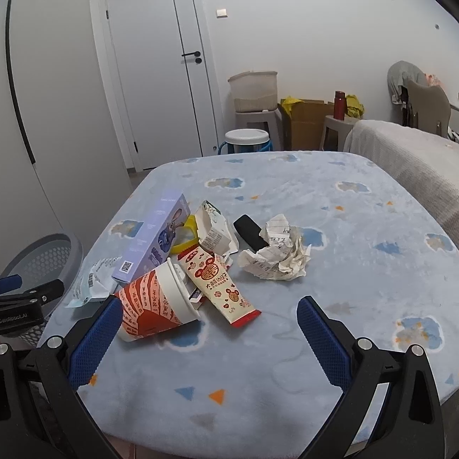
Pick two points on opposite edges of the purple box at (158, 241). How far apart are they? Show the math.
Actual size ≈ 5.0 cm
Edge pixels: (139, 229), (170, 249)
Apparent size = sqrt((170 - 139)^2 + (249 - 229)^2) = 37 px
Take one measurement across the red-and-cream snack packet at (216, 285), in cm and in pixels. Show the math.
Actual size ≈ 3.3 cm
Edge pixels: (204, 295), (229, 276)
Apparent size = sqrt((229 - 204)^2 + (295 - 276)^2) = 31 px
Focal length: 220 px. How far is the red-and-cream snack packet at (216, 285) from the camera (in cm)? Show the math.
Distance from the camera = focal length * actual size / apparent size = 220 * 3.3 / 31 = 23.4 cm
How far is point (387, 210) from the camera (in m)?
0.318
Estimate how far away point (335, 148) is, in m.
1.214
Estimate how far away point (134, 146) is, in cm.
188.6
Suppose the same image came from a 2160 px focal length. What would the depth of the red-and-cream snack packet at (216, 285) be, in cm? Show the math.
Distance from the camera = focal length * actual size / apparent size = 2160 * 3.3 / 31 = 229.9 cm
